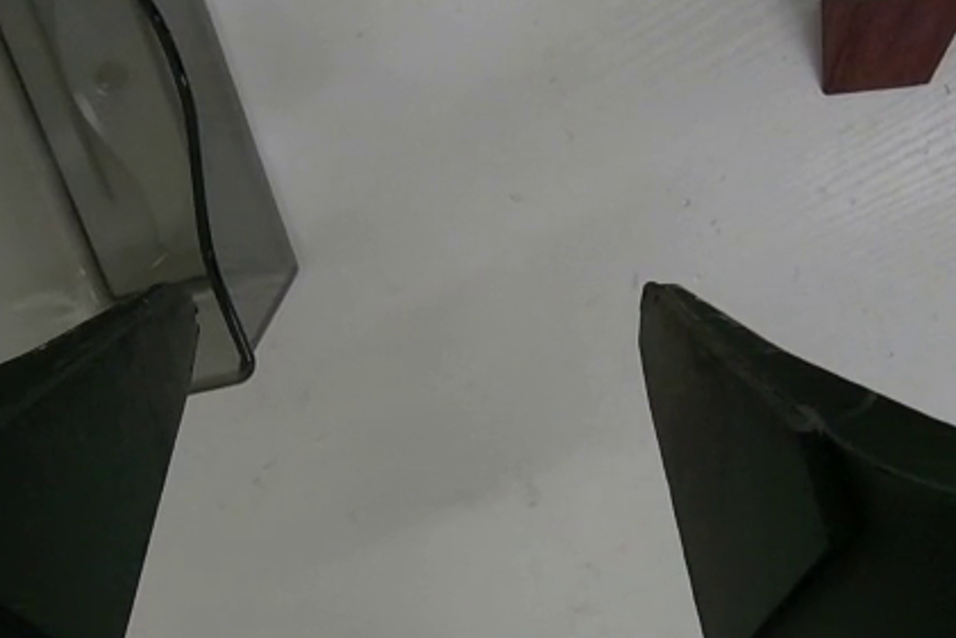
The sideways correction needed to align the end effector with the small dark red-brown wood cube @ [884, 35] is 11.9 centimetres right.
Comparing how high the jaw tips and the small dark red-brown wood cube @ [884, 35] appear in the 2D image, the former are lower.
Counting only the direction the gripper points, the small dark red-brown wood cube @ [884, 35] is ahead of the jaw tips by 9.5 centimetres.
